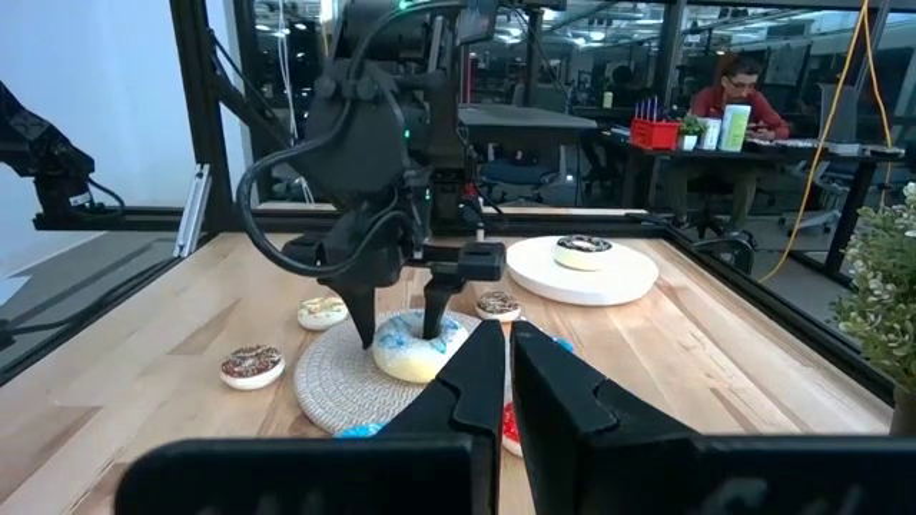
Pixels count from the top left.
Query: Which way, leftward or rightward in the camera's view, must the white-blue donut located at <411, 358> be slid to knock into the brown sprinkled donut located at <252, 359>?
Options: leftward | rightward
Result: leftward
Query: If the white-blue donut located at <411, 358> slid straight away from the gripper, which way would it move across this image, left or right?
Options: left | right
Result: left
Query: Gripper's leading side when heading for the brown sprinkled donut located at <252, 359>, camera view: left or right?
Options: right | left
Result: left
